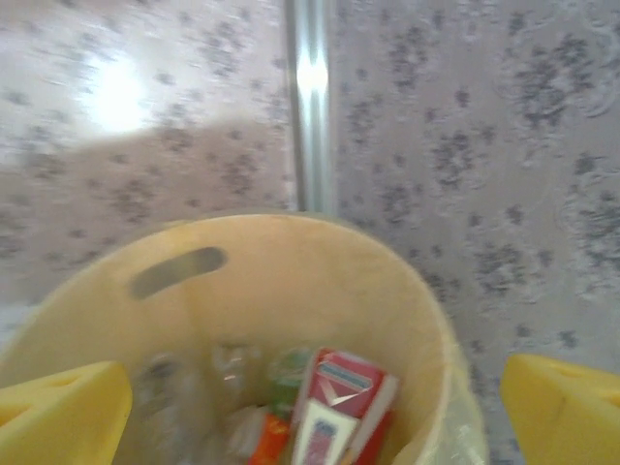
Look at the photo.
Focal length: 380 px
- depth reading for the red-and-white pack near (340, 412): 252 mm.
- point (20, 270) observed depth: 360 mm.
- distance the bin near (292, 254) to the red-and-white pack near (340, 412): 143 mm.
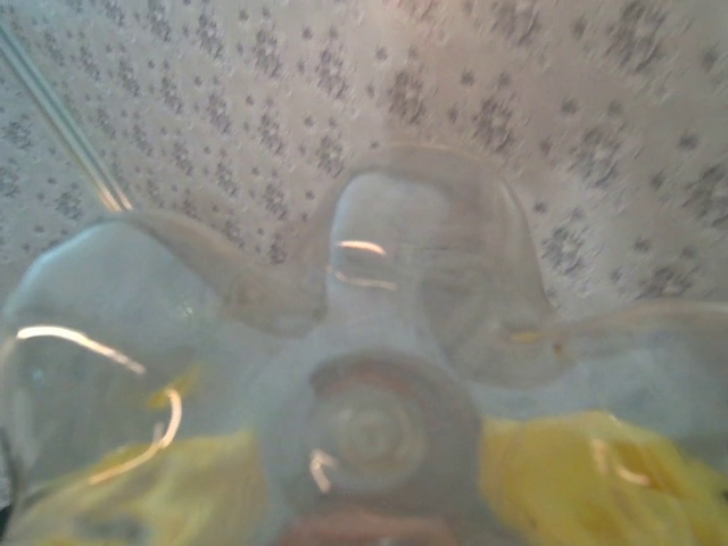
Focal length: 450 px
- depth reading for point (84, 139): 732 mm.
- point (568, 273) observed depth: 411 mm.
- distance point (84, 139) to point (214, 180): 296 mm.
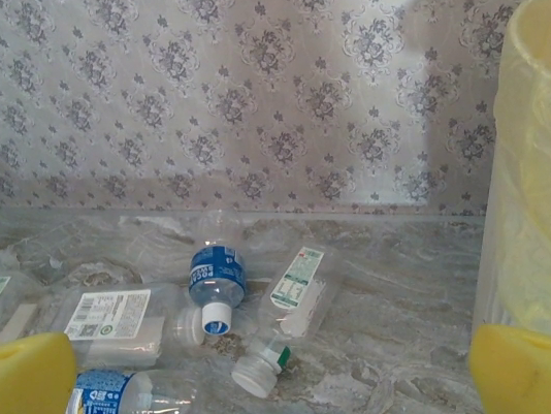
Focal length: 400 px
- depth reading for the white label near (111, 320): 424 mm.
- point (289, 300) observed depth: 399 mm.
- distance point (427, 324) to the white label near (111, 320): 330 mm.
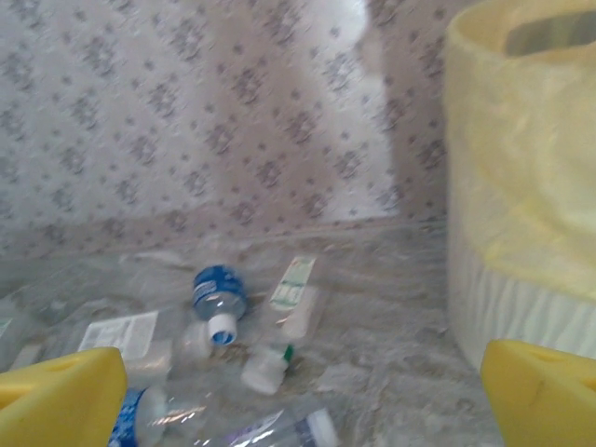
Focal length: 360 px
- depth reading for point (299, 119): 483 mm.
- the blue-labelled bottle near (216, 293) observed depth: 422 mm.
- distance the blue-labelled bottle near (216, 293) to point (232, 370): 87 mm.
